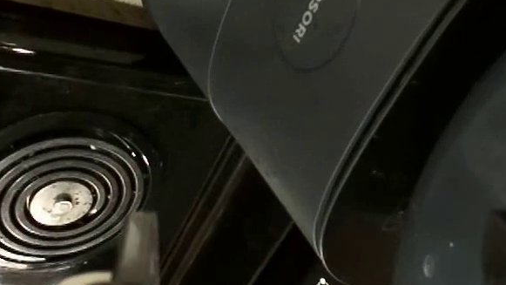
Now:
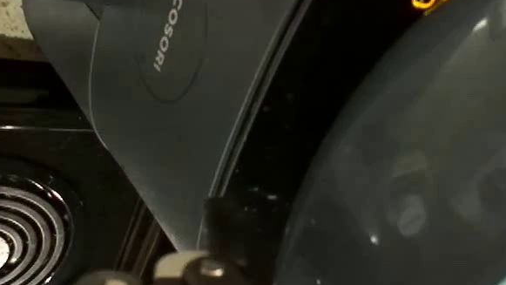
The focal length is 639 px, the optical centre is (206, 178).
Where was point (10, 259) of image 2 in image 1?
[91, 210]
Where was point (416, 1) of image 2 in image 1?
out of view
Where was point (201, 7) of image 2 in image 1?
out of view
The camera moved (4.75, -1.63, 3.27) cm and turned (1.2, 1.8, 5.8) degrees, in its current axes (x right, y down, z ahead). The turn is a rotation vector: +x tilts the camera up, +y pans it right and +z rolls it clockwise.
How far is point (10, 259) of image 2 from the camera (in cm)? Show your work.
Match in image 1: (91, 210)
Lens distortion: small
Corrected for the turn = (91, 210) rotated by (-1.2, -1.8, -5.8) degrees = (75, 236)
Disparity in x = 75 - 10 = 65 px
Pixels from centre = 75 - 206 = -131 px
Depth = (focal length * move right - pixels from centre * move ahead) / disparity = (639 * 4.75 - (-131) * 3.27) / 65 = (3035.25 - (-428.37)) / 65 = 3463.62 / 65 = 53.3 cm
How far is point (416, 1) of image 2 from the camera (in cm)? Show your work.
Match in image 1: out of view, so can't triangulate
Depth by eye ≈ 21.3 cm
